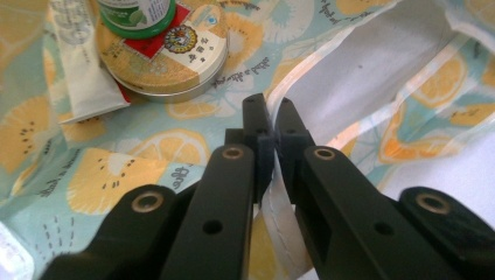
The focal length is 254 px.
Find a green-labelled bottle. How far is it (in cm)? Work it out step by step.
Position in the image: (137, 15)
Edges: (103, 20), (172, 20)
Apparent size = 172 - 103 = 69 px
Real size ≈ 3.4 cm
Distance from the camera = focal length · real size / apparent size = 254 · 3.4 / 69 = 12.5 cm
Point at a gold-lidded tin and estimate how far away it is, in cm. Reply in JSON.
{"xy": [170, 55], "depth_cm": 13.2}
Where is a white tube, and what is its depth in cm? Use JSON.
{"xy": [78, 65], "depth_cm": 13.6}
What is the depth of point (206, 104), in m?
0.15
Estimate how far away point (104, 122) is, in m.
0.14
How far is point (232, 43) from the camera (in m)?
0.16
